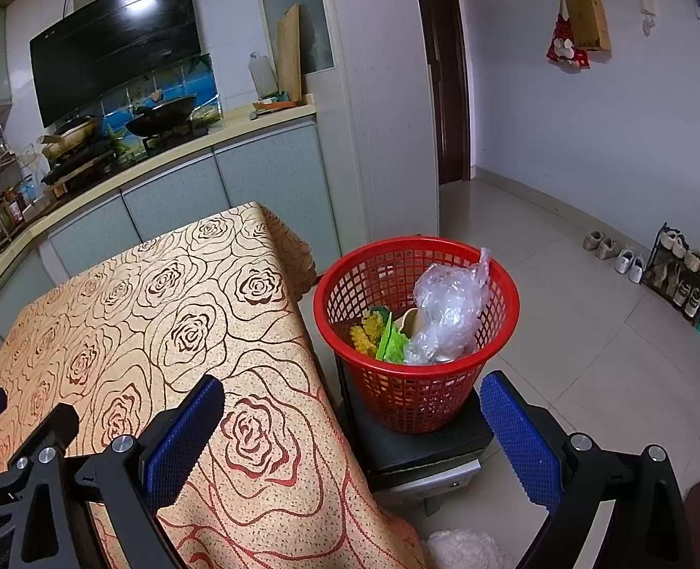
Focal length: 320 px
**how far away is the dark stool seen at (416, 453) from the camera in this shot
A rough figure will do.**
approx. 35 centimetres

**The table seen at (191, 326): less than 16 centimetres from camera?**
no

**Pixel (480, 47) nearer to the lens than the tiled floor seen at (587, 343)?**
no

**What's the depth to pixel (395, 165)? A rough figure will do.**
approx. 97 centimetres

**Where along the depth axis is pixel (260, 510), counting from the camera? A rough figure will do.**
approx. 16 centimetres

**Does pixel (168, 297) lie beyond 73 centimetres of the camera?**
no

